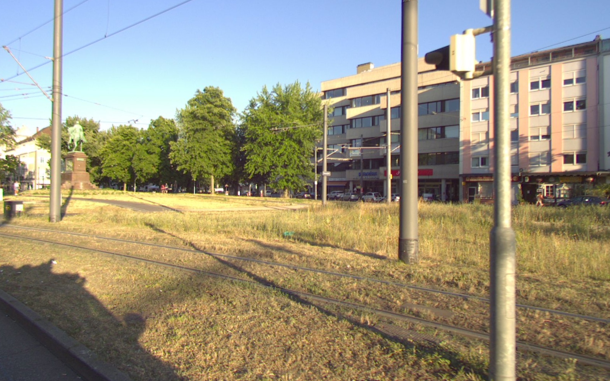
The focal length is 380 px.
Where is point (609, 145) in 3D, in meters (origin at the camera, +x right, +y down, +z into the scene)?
(32.27, -4.73, 43.17)

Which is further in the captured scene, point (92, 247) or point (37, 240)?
point (37, 240)

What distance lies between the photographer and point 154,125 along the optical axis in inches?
2890

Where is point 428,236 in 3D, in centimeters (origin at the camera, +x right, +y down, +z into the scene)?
(410, 151, 1320)

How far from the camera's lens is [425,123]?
6137cm

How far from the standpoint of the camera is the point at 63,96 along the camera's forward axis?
53.5ft

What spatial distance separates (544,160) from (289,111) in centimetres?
3070

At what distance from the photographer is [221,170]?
191ft

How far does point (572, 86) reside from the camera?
4511cm

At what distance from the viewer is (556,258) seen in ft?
30.3

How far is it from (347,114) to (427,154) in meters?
19.8

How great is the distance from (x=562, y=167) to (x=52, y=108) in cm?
5003

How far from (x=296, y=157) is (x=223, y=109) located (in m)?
15.8

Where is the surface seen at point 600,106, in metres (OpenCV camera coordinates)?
(31.72, -8.86, 43.52)

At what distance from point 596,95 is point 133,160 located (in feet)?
232

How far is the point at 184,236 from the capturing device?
12.0m

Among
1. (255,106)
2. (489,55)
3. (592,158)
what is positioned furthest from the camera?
(255,106)

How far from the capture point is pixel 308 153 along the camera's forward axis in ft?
173

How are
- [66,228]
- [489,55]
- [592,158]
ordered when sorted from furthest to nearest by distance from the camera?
1. [592,158]
2. [66,228]
3. [489,55]

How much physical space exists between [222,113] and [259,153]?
8.42 metres

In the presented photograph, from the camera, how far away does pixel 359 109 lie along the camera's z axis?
7381 cm

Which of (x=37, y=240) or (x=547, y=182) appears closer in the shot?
(x=37, y=240)

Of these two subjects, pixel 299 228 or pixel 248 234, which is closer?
pixel 248 234
